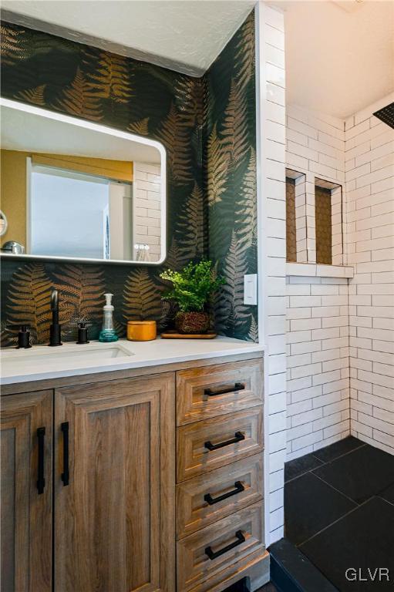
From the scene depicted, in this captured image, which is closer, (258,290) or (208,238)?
(258,290)

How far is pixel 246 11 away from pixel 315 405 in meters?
2.37

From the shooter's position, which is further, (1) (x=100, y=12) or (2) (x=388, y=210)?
(2) (x=388, y=210)

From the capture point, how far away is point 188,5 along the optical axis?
1238mm

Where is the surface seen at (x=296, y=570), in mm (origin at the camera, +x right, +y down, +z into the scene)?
(415, 1146, 1106)

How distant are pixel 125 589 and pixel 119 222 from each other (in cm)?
146

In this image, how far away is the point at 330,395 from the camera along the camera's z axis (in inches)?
81.6

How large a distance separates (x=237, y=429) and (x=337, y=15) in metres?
2.01

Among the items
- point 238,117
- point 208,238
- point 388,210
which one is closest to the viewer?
point 238,117

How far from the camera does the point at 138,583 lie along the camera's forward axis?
0.89 metres

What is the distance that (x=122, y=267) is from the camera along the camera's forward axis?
143cm

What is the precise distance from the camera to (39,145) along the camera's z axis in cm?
124

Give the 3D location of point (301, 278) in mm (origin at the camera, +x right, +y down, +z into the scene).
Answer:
(756, -126, 1928)

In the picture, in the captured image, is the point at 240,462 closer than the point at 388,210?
Yes

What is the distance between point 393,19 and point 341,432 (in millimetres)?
2624

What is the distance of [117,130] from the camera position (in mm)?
1396

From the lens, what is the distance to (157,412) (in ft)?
2.97

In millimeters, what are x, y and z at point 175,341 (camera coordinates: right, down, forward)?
(-104, 221, 1279)

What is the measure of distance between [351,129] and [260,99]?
56.7 inches

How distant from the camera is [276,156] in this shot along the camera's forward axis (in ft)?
4.00

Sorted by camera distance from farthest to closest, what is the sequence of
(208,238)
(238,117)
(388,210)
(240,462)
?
(388,210) → (208,238) → (238,117) → (240,462)

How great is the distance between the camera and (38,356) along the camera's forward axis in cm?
110

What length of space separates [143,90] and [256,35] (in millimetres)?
641
